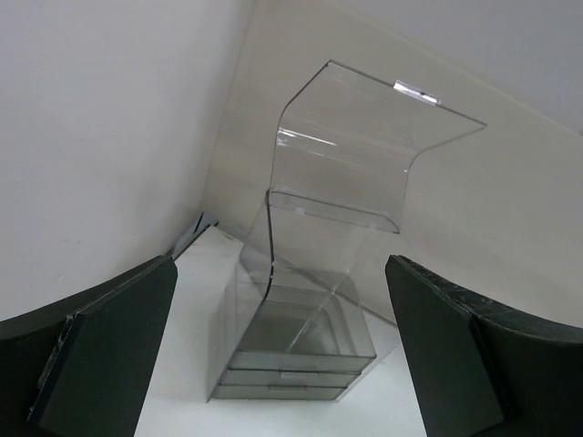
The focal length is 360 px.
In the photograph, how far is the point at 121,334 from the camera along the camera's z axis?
104 mm

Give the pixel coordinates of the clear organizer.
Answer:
(301,340)

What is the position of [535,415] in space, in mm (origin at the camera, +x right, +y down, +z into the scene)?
(44, 35, 64)

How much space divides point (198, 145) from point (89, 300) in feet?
2.156

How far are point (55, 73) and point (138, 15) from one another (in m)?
0.113

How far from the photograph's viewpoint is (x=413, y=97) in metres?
0.440

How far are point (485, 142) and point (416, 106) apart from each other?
26.1 cm

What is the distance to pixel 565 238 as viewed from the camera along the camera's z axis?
2.241 feet

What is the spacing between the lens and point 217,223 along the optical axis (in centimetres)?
92.3

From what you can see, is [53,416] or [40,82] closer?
[53,416]

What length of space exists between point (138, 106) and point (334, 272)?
0.452 metres

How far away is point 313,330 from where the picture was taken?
0.745 m

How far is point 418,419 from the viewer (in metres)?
0.716

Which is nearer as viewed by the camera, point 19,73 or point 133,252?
point 19,73

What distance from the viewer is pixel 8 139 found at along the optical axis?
0.916ft

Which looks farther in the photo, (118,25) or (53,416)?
(118,25)

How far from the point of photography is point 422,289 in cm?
11.2

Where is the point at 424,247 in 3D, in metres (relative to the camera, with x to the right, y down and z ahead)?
(0.288, 0.052, 0.788)
